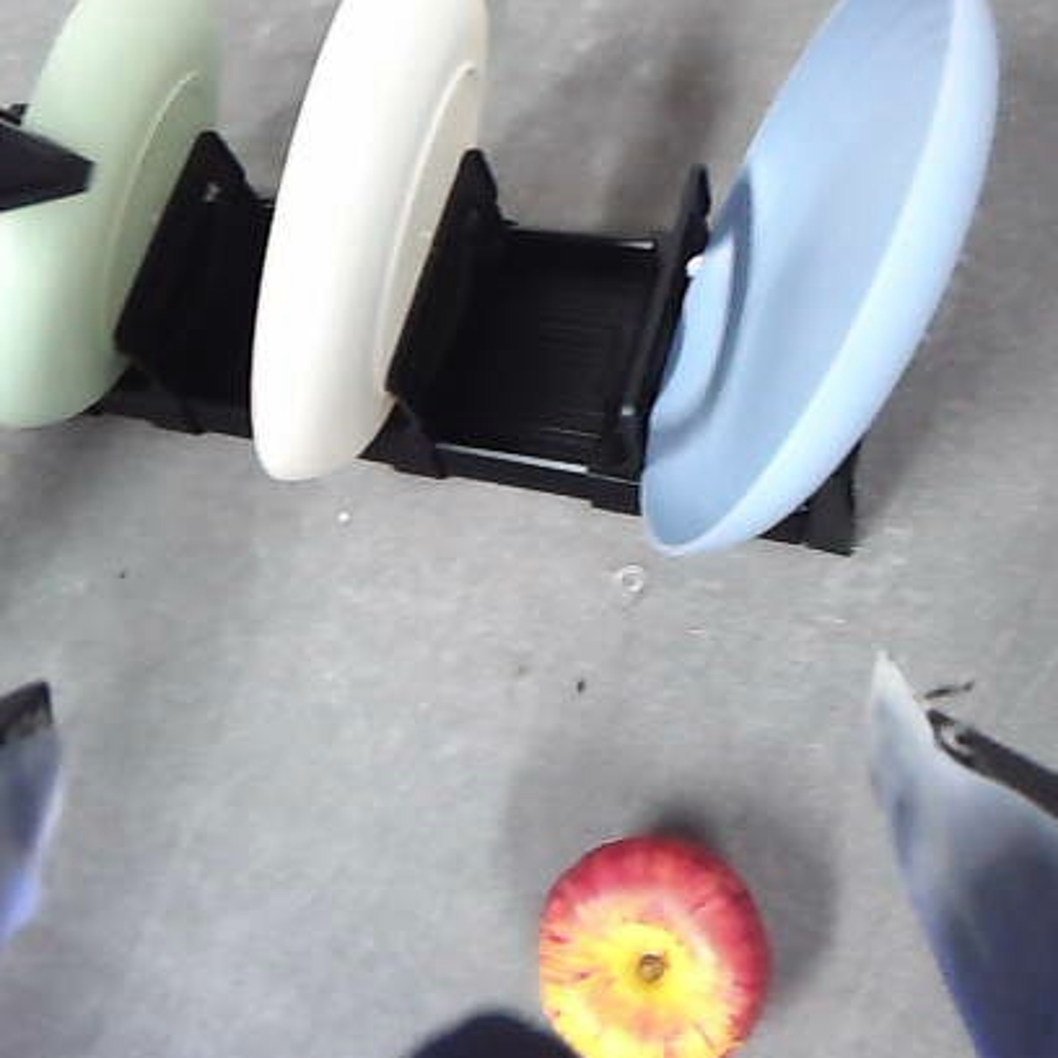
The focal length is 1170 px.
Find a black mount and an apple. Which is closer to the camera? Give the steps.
Black mount: pixel (535, 346), depth ~ 49.1 cm
Apple: pixel (649, 934), depth ~ 34.2 cm
Comparison: 34.2 < 49.1
Answer: apple
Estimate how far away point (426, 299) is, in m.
0.436
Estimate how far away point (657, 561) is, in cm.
44.8
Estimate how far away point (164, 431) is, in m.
0.544
